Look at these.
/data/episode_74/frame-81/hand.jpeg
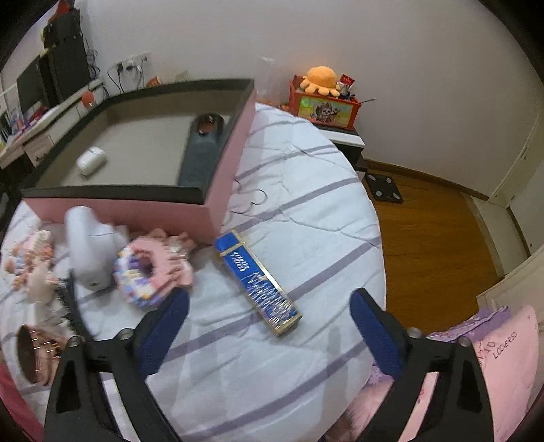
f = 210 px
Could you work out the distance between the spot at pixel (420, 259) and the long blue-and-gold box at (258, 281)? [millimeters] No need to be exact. 1271
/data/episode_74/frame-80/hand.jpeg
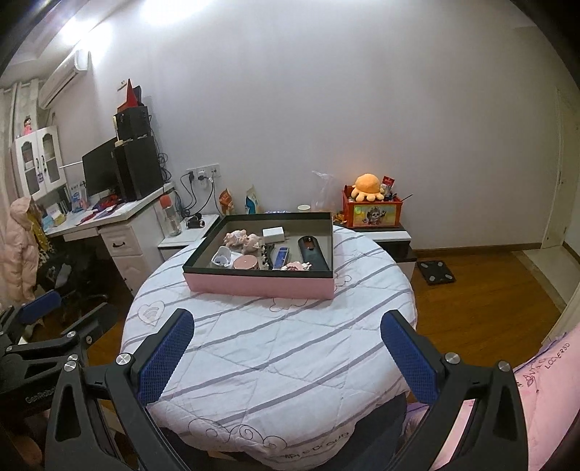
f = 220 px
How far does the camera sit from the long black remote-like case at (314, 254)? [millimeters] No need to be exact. 461
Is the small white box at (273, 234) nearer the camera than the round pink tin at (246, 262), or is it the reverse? round pink tin
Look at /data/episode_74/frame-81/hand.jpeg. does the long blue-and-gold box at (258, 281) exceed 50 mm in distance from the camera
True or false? true
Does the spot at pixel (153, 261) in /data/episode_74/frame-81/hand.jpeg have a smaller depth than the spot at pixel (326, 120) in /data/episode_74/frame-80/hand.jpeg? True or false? true
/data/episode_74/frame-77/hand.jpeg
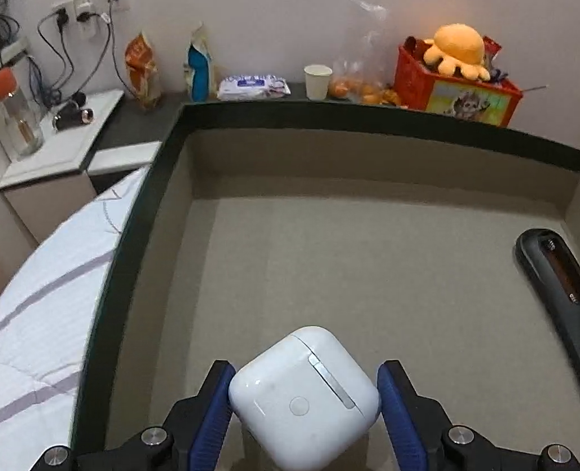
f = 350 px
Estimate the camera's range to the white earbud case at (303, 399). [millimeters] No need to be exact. 95
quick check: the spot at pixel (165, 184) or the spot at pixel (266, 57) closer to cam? spot at pixel (165, 184)
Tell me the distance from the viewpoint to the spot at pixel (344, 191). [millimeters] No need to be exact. 211
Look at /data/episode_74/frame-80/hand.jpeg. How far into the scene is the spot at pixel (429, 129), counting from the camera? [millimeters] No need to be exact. 1054
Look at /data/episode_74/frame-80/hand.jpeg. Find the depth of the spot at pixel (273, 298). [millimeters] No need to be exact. 387
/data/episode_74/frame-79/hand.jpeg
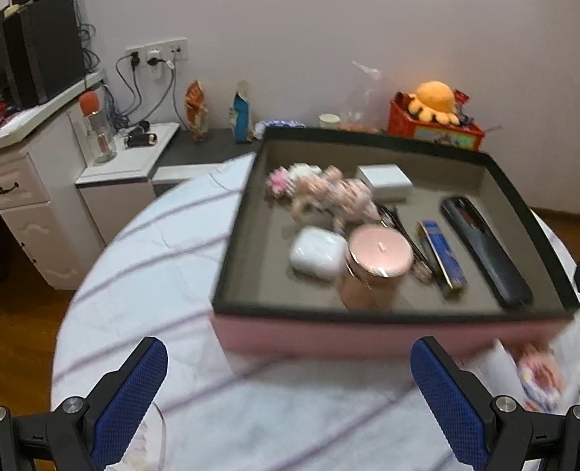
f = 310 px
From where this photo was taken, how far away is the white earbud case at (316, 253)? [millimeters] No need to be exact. 243
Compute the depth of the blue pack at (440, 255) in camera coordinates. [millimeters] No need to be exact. 247
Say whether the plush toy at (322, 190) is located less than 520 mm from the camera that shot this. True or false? true
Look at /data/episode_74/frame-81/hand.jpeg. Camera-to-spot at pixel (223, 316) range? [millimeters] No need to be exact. 129
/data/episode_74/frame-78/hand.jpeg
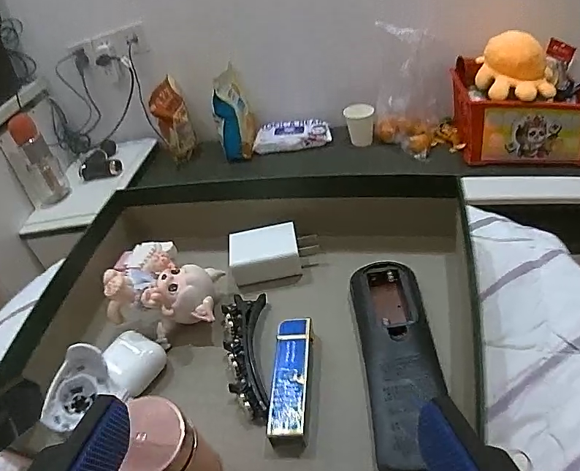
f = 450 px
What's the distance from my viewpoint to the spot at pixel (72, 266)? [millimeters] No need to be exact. 313
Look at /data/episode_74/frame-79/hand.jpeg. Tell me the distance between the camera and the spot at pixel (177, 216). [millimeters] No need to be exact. 302
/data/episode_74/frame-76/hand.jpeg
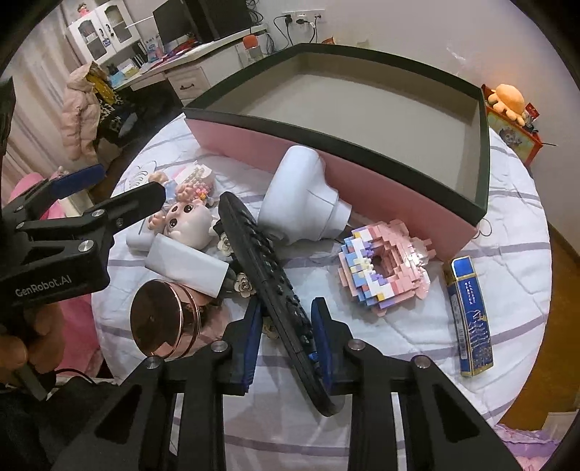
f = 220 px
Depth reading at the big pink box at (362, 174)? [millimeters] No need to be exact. 124
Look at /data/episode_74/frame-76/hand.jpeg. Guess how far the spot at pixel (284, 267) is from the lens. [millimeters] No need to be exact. 152
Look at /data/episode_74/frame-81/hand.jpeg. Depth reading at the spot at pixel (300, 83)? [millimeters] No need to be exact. 823
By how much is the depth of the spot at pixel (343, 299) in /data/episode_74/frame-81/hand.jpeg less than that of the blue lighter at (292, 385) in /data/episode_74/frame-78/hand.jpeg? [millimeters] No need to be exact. 100
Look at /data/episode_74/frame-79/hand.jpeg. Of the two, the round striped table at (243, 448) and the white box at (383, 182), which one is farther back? white box
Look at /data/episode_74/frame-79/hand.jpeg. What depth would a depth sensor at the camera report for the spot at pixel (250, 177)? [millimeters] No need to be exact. 267
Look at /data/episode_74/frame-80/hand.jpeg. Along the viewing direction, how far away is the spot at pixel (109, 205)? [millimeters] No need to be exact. 1146
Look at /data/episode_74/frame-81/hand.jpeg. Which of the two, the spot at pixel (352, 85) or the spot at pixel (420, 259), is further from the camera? spot at pixel (420, 259)
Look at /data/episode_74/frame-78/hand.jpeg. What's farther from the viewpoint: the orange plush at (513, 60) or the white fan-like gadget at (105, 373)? orange plush
